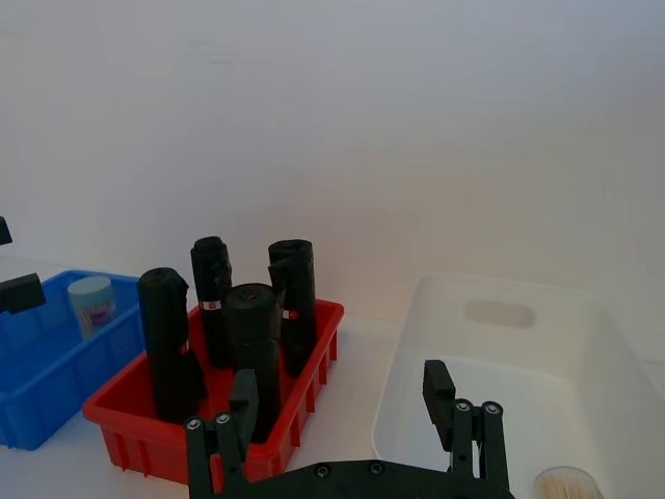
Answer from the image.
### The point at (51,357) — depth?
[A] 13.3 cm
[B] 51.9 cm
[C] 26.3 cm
[B] 51.9 cm

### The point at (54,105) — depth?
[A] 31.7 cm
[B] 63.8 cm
[B] 63.8 cm

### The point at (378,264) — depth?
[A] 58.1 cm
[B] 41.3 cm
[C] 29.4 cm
[A] 58.1 cm

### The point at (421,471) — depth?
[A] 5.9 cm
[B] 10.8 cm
[B] 10.8 cm

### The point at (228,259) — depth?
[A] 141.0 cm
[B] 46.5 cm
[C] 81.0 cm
[B] 46.5 cm

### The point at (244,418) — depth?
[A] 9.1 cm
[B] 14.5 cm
[B] 14.5 cm

